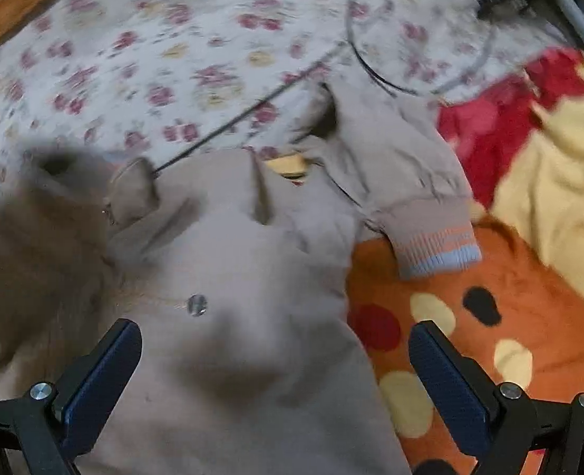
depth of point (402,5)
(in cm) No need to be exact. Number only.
32
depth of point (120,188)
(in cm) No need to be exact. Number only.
30
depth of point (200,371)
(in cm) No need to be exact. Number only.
17
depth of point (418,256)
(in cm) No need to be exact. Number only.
21
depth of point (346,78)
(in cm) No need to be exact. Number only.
34
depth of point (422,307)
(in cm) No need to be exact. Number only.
20
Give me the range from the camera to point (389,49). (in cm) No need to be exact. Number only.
33
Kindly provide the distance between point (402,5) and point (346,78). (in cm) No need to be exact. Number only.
14
